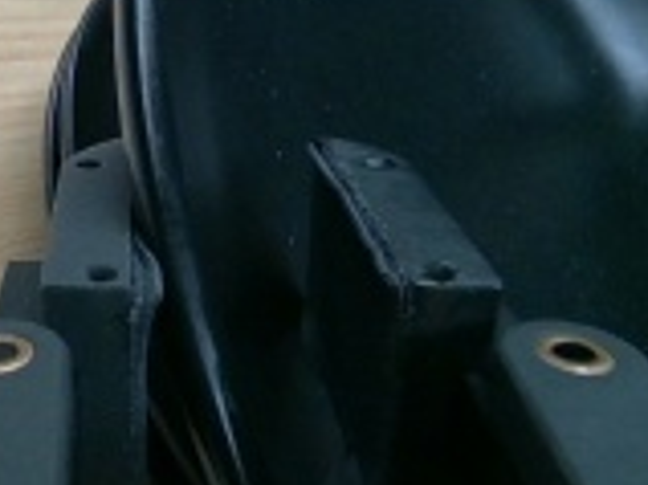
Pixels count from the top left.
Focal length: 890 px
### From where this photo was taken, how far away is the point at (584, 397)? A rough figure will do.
about 3 in

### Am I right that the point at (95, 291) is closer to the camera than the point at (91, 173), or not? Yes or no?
yes

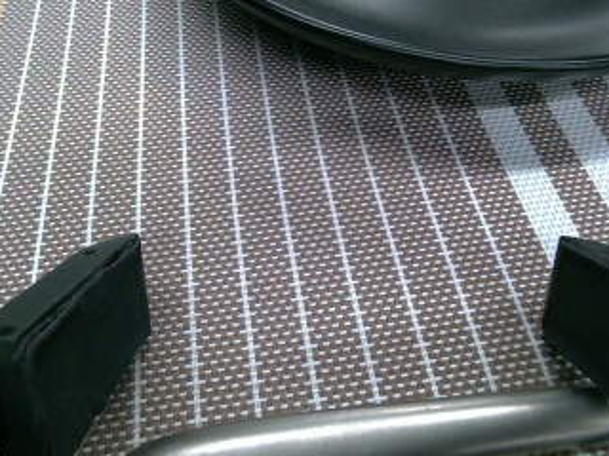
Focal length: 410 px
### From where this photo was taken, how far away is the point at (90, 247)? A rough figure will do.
about 3 in

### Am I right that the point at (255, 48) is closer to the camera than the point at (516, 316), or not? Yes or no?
no

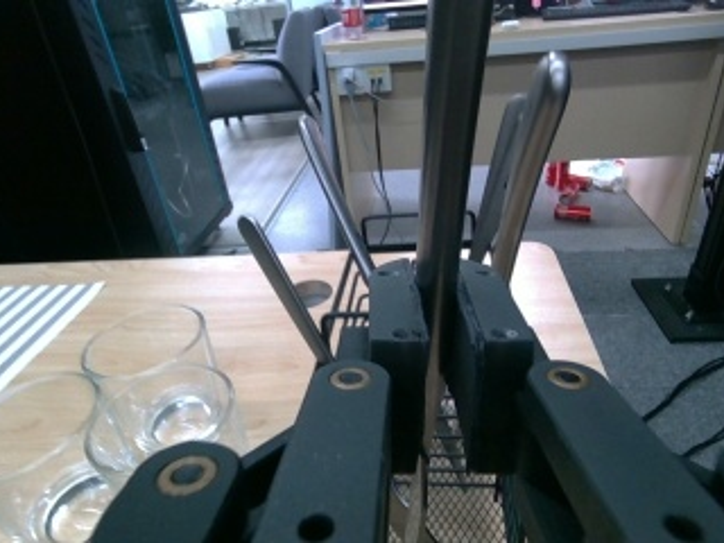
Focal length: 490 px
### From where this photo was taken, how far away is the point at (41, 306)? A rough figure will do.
about 21 in

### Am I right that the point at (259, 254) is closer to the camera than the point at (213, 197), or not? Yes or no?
yes

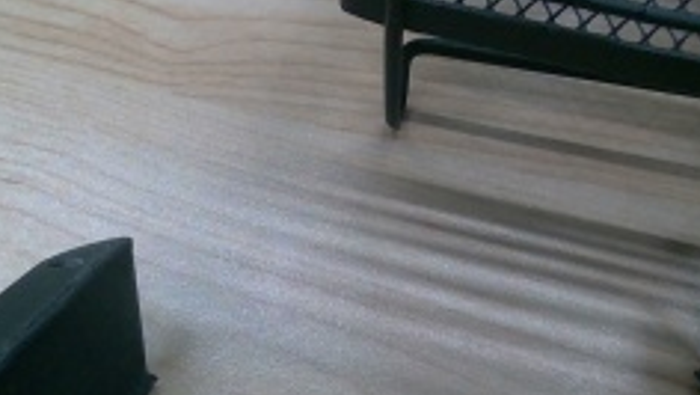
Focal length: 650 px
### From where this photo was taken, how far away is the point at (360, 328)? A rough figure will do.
about 4 in

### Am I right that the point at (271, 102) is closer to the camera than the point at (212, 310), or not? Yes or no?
no

